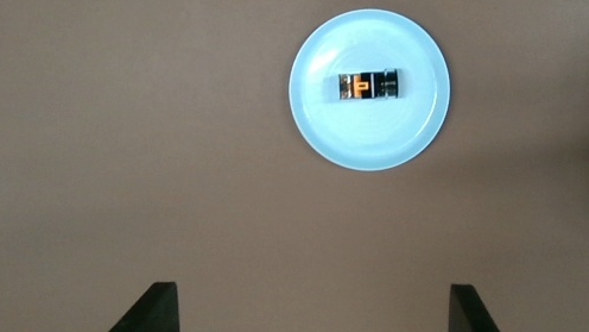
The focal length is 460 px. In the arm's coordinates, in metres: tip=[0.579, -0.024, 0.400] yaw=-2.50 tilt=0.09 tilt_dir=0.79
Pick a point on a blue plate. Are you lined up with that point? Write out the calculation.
Blue plate: at (375, 135)
Going straight down, the gripper lands at: (365, 153)
Offset right in the image ≈ 0.012 m
Offset up in the image ≈ 0.021 m
Image right, in the arm's axes = (cos(yaw), sin(yaw)) = (cos(-2.50), sin(-2.50)) = (-0.801, -0.598)
Image up, in the arm's axes = (-sin(yaw), cos(yaw)) = (0.598, -0.801)
Move = offset right · image right + offset up · image up = 0.012 · (-0.801, -0.598) + 0.021 · (0.598, -0.801) = (0.003, -0.024) m
Target = tip + move = (0.579, -0.024) + (0.003, -0.024) = (0.582, -0.048) m
Distance to move = √(0.003² + (-0.024)²) = 0.024 m
Lined up (within 0.02 m)? 0.024 ≥ 0.02, so no
